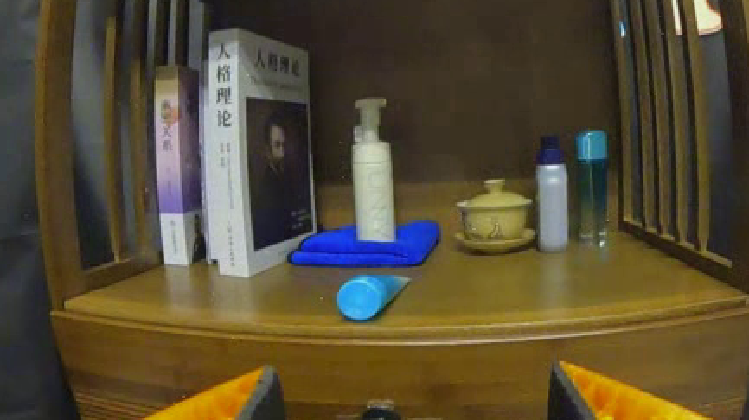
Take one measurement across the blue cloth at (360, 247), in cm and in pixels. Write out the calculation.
True size ≈ 15.8 cm
Edges: (290, 254), (439, 240)
Size in the image = √((439 - 290)² + (254 - 240)²) = 150 px
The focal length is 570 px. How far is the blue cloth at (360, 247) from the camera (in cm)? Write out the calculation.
Depth = focal length × true size / size in the image = 570 × 15.8 / 150 = 60.0 cm
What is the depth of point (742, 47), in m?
0.347
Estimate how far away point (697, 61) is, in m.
0.441
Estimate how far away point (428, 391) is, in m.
0.349
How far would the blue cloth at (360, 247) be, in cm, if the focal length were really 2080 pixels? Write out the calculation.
Depth = focal length × true size / size in the image = 2080 × 15.8 / 150 = 219.1 cm
